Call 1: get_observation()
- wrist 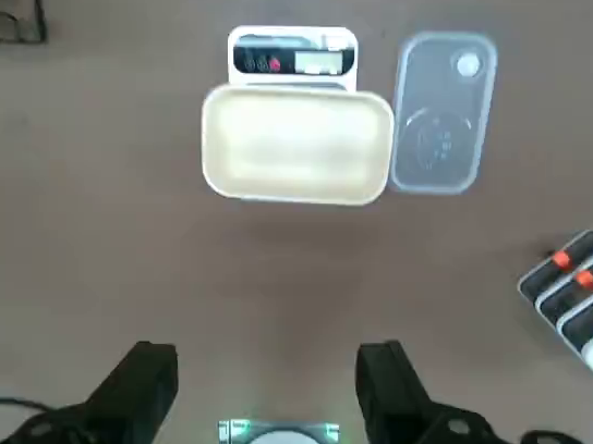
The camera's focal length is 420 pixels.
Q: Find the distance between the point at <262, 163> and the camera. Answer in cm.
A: 49.7 cm
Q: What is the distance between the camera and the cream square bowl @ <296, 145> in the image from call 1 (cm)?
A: 48.8 cm
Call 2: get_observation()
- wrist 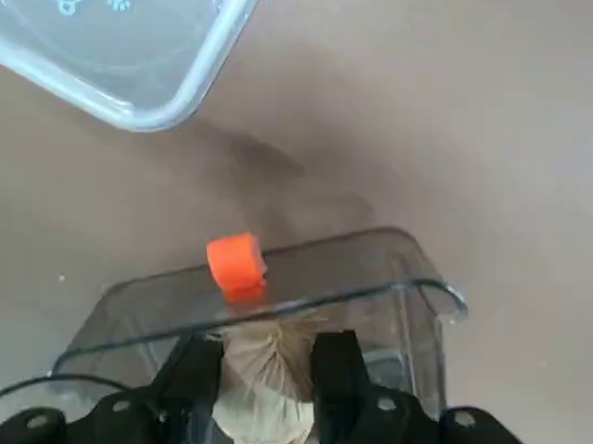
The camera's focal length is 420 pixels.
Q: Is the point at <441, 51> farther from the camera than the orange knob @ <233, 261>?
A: yes
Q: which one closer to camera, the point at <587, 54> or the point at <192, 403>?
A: the point at <192, 403>
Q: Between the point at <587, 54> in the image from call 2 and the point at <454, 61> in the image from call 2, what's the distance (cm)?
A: 5.9 cm
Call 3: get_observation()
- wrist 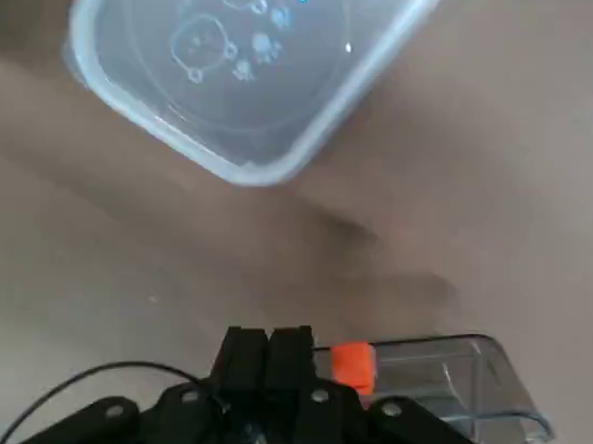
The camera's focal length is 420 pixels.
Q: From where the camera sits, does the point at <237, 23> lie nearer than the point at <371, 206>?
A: yes
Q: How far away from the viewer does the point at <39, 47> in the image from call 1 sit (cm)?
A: 49.8 cm
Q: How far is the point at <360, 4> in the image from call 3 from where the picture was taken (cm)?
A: 16.4 cm
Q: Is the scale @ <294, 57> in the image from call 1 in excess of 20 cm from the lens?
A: yes
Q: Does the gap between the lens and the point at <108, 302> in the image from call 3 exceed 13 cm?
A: yes
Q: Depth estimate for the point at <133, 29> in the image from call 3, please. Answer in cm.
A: 17.3 cm
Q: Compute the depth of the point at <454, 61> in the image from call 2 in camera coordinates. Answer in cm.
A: 18.3 cm
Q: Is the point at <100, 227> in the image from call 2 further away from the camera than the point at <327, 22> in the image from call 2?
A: yes
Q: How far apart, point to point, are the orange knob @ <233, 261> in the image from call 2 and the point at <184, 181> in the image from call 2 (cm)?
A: 8.0 cm
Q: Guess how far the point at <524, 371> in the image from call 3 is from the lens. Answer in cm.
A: 26.6 cm
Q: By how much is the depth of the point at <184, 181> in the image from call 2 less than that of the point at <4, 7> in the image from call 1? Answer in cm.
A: 28.2 cm
